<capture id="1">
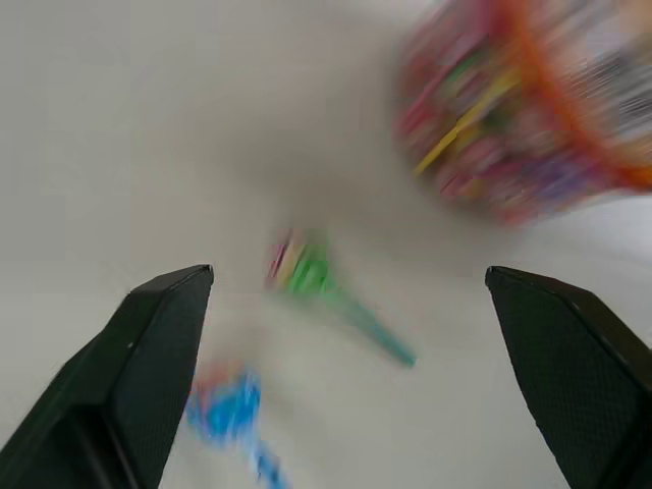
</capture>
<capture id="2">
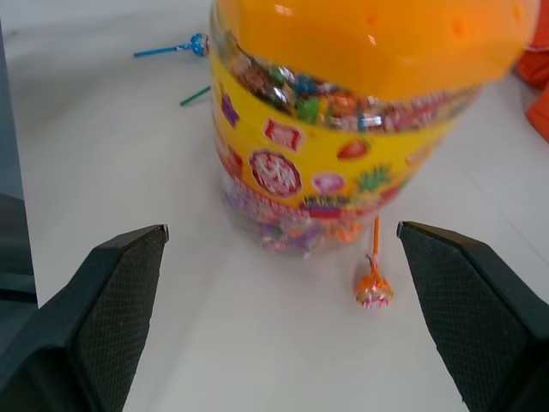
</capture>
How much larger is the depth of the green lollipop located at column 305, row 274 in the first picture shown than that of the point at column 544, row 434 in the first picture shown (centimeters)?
8.4 cm

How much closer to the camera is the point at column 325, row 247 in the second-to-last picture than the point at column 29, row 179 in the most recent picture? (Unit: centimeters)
11.6 cm

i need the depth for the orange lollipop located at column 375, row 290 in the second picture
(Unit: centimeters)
25.5 cm

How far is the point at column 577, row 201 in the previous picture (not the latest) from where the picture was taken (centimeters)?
17.4 cm

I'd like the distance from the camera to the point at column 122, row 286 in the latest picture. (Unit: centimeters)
7.2 cm

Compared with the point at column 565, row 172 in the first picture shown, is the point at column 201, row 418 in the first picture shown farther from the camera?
no

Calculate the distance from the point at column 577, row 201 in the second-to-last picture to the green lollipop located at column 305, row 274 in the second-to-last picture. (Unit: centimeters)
12.3 cm

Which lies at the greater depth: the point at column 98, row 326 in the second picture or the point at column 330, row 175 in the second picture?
the point at column 330, row 175 in the second picture

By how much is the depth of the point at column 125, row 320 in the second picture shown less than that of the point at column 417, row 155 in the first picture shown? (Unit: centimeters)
12.6 cm

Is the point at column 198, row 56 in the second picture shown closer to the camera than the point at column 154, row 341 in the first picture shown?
no

